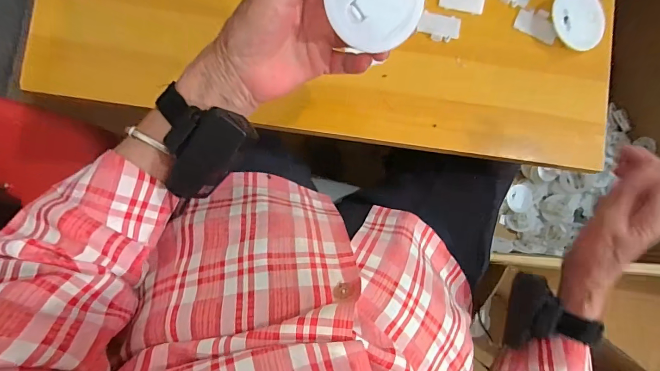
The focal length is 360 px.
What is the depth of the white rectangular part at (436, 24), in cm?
37.7
